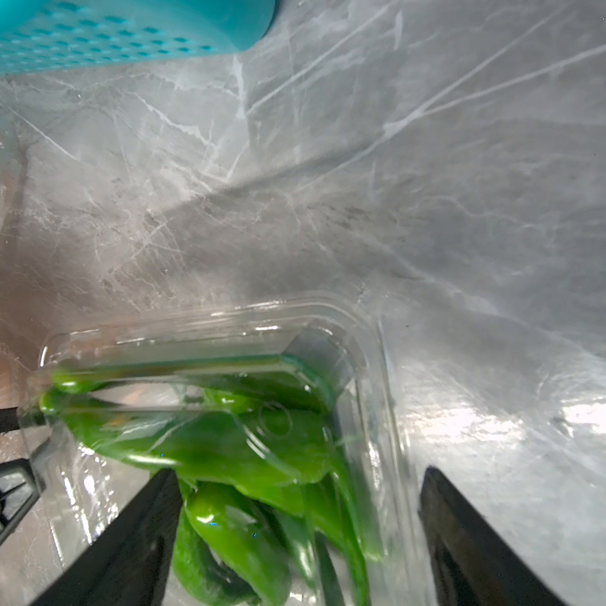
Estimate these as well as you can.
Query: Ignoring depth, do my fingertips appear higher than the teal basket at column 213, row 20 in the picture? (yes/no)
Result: no
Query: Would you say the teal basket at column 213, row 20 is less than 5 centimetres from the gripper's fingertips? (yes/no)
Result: no
